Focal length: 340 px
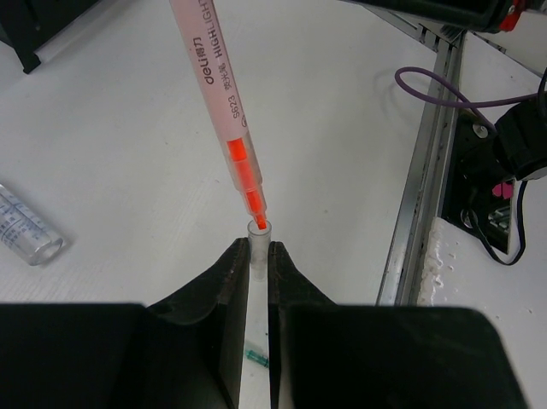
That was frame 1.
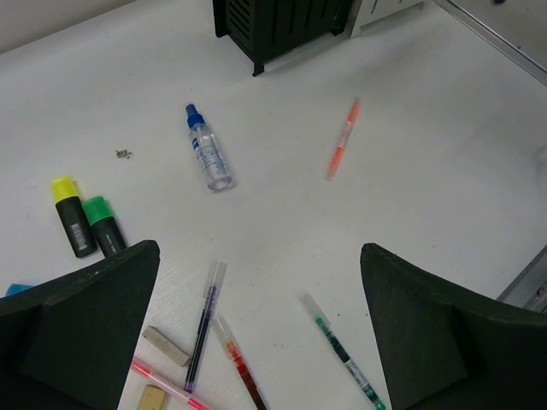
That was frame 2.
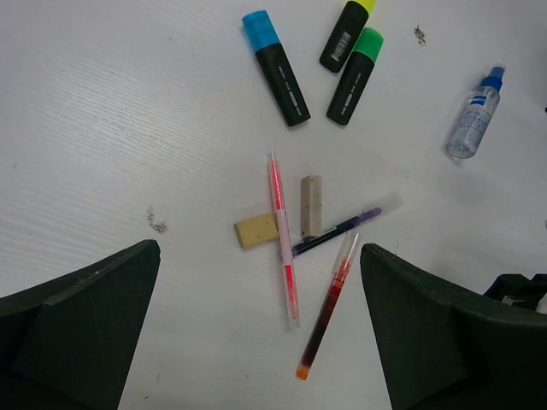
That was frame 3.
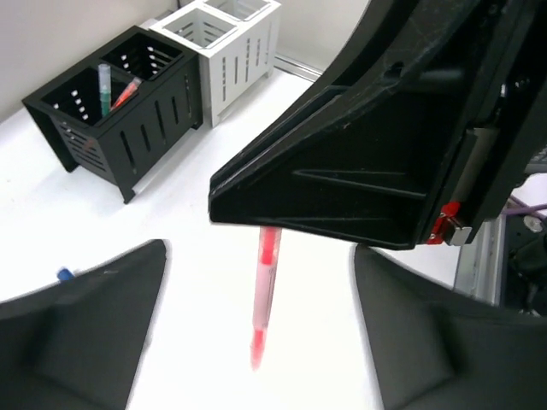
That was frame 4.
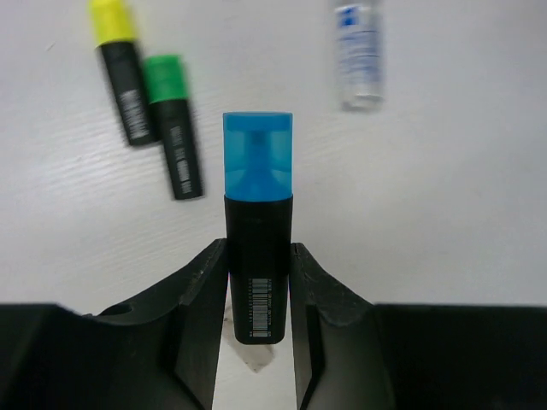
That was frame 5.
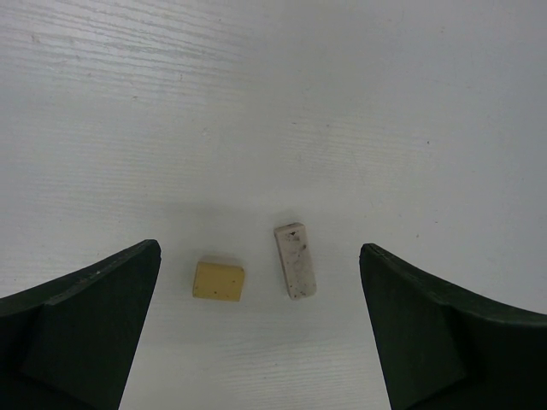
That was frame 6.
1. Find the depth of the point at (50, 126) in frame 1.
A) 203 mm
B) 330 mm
B
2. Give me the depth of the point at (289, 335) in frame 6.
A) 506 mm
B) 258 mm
B
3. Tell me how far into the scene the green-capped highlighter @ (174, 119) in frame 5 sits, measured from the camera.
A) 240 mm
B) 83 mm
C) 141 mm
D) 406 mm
A
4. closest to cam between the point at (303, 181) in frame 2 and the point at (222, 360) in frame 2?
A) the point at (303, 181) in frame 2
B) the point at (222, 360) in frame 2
B
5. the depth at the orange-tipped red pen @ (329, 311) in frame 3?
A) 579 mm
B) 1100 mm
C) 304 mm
C
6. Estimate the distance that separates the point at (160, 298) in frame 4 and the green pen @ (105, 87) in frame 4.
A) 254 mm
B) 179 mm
A
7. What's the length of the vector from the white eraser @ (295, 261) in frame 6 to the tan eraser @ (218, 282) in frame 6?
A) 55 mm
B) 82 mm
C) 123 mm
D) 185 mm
A
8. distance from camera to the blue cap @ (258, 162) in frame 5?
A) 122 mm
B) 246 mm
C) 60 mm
A
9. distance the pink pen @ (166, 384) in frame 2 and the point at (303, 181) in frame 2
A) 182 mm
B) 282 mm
B
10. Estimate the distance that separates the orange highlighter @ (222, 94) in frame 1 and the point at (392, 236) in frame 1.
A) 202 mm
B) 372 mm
B
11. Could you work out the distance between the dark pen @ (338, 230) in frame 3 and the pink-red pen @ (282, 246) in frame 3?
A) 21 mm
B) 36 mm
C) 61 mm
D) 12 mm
C
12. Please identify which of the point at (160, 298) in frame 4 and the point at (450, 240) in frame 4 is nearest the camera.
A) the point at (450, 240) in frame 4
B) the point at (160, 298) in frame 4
A
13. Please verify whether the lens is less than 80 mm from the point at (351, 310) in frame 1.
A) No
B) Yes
B
